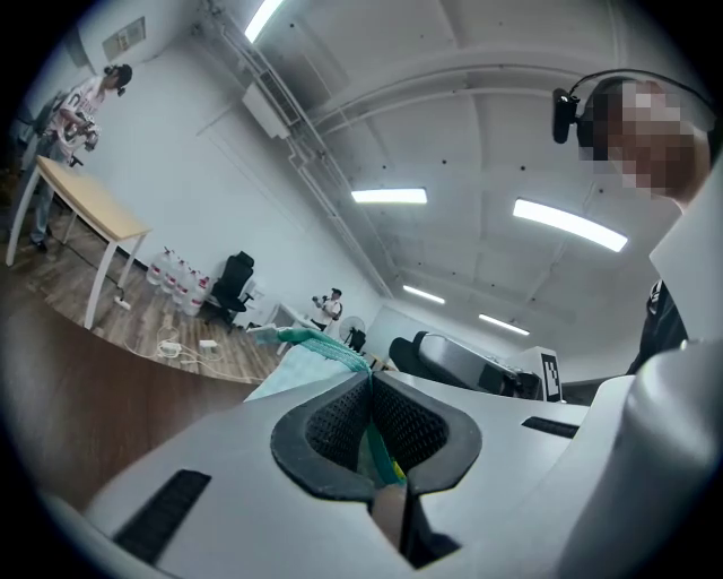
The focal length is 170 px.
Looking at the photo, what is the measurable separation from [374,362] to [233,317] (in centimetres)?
369.9

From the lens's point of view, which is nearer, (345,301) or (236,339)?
(236,339)

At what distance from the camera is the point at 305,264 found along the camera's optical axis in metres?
3.61

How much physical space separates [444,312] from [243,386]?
219.60 inches

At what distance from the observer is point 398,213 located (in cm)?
359.6

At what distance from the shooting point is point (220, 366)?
1.41 m

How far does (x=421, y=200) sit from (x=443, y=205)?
3.916 feet

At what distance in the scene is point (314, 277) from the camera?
3895mm

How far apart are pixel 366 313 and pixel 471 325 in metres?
3.48

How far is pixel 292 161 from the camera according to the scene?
2338 mm

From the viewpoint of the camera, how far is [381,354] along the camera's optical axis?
5307 millimetres

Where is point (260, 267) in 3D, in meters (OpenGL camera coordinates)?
(-1.993, 0.389, -2.870)

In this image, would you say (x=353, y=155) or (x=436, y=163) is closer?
(x=436, y=163)

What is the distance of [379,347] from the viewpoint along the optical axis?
545.4 cm

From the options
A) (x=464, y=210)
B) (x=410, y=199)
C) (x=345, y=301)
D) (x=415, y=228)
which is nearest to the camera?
(x=410, y=199)

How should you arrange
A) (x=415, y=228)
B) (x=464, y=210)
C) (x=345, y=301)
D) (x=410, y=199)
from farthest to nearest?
(x=345, y=301), (x=415, y=228), (x=464, y=210), (x=410, y=199)

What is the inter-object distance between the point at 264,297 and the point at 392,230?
3.40 metres

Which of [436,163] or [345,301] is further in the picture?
[345,301]

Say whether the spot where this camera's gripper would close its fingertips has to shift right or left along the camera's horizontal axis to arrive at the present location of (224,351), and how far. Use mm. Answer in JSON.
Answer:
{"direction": "left", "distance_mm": 1794}

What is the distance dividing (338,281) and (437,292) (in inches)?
135.45

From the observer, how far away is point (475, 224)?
8.850 ft

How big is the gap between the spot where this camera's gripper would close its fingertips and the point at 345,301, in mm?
4890

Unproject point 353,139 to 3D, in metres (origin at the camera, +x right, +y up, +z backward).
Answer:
(-0.245, 2.544, -2.372)

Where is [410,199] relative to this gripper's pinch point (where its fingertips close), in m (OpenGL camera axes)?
(0.536, 1.170, -1.863)

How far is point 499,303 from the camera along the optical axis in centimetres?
408.8

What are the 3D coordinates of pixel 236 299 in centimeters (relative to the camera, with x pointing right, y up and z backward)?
(-218.0, -18.1, -244.5)

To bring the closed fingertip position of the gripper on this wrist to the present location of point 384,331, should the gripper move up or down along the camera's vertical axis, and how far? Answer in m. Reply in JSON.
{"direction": "down", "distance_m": 1.424}
